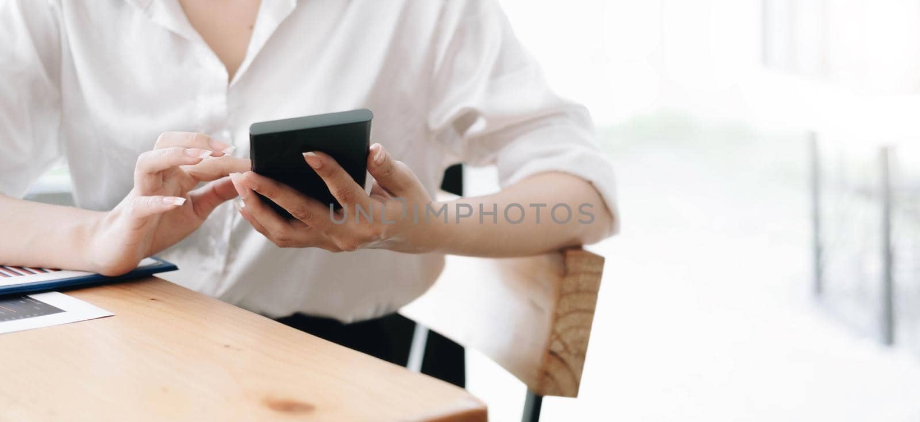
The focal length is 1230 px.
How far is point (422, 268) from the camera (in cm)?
139.8
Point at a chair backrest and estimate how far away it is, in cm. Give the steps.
Position in the image: (520, 313)
Edge pixels: (404, 307), (590, 325)
Span in the image = √((590 − 404)² + (325 − 307)²) = 187 px
Real span ≈ 17.0 cm
Distance from the camera = focal length × real span / span in the image = 1230 × 17.0 / 187 = 111.8 cm
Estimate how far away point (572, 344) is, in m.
1.046
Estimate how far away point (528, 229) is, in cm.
120.7
